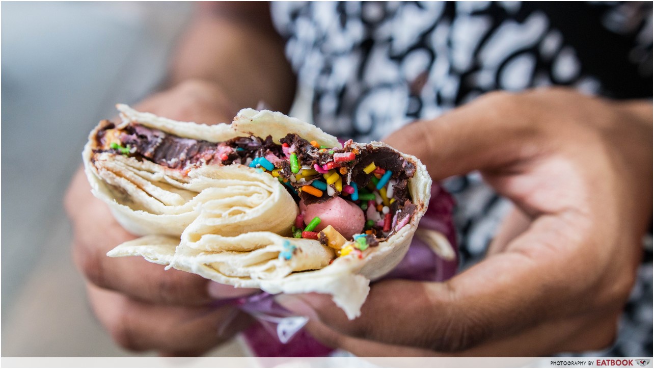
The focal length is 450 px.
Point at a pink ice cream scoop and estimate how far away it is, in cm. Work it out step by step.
Pixel: (336, 216)
Opposite edges: (299, 208), (365, 222)
Apparent size = √((365 − 299)² + (222 − 208)²) = 67 px
True size ≈ 2.1 cm
Depth = focal length × true size / apparent size = 450 × 2.1 / 67 = 14.1 cm
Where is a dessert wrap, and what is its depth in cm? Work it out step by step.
Pixel: (258, 202)
Opposite edges: (85, 170), (428, 238)
Apparent size = √((428 − 85)² + (238 − 170)²) = 350 px
True size ≈ 11.0 cm
Depth = focal length × true size / apparent size = 450 × 11.0 / 350 = 14.1 cm
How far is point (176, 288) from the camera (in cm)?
19.6
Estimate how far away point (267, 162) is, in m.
0.141
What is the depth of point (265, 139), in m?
0.150
